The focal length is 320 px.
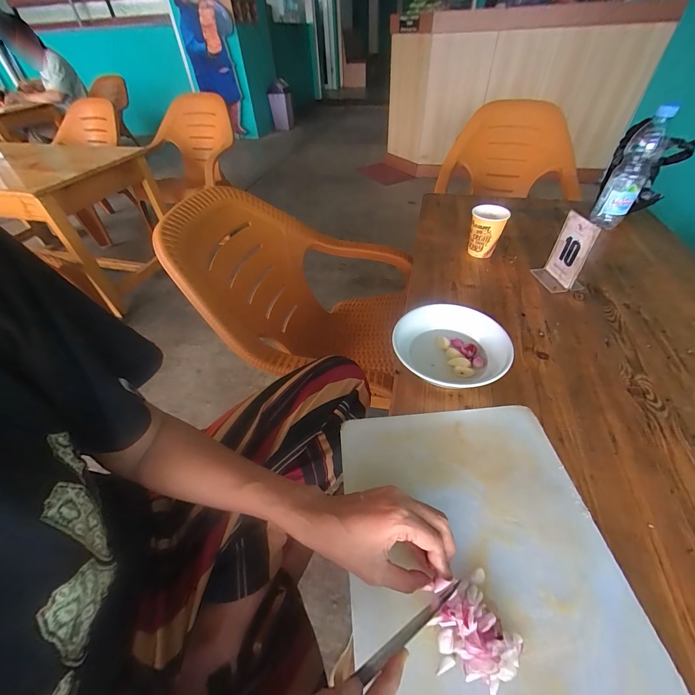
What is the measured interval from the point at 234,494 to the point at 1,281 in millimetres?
239

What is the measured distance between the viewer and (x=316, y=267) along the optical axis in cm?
185.6

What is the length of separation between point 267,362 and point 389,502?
0.457 metres

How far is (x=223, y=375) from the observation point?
4.251ft

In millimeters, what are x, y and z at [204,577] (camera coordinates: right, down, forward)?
(-155, 250, 344)

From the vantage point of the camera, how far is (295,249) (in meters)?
1.011

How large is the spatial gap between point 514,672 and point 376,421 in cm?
24.3

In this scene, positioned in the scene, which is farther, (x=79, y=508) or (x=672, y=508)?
(x=672, y=508)

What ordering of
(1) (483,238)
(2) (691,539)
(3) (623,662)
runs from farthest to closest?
(1) (483,238), (2) (691,539), (3) (623,662)

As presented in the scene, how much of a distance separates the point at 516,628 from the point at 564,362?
0.352 metres

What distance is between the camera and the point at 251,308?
0.825m

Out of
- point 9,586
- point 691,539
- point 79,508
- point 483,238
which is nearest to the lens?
point 9,586

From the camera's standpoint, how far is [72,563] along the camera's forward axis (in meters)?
0.202

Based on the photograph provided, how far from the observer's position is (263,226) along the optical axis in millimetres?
910

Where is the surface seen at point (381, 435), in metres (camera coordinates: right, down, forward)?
(0.042, 0.109, 0.393)

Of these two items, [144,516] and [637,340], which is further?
[637,340]

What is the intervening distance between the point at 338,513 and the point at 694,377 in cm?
52.9

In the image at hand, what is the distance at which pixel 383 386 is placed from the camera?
66.1cm

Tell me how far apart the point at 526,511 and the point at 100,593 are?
0.380 metres

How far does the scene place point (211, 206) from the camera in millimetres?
819

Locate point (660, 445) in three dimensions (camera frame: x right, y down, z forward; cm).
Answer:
(37.3, 11.7, 37.7)

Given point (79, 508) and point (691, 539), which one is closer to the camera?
point (79, 508)

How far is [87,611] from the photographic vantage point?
22.1 centimetres
